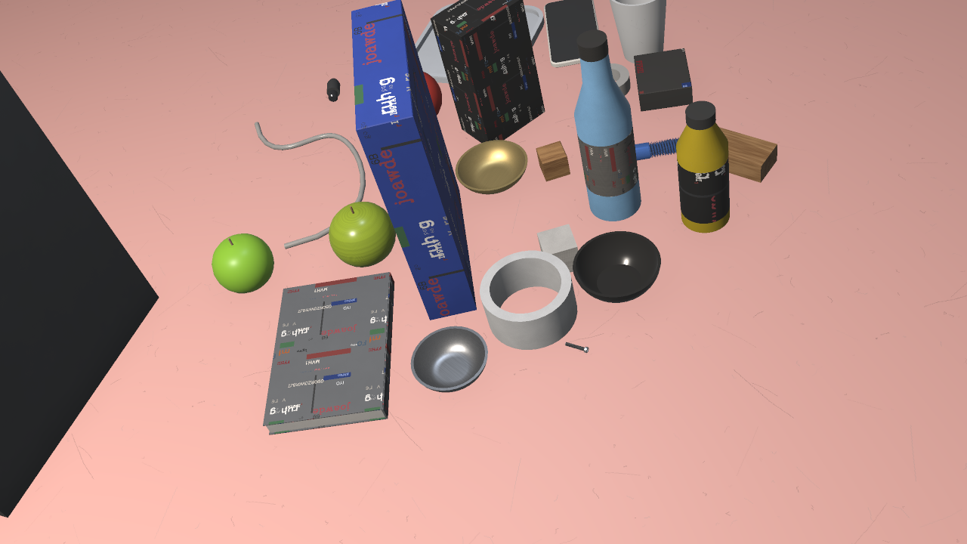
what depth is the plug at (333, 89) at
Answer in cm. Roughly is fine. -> Close to 137 centimetres.
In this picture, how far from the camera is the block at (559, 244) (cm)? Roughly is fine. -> Looks like 106 centimetres.
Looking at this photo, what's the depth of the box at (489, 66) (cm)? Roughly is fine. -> About 117 centimetres.
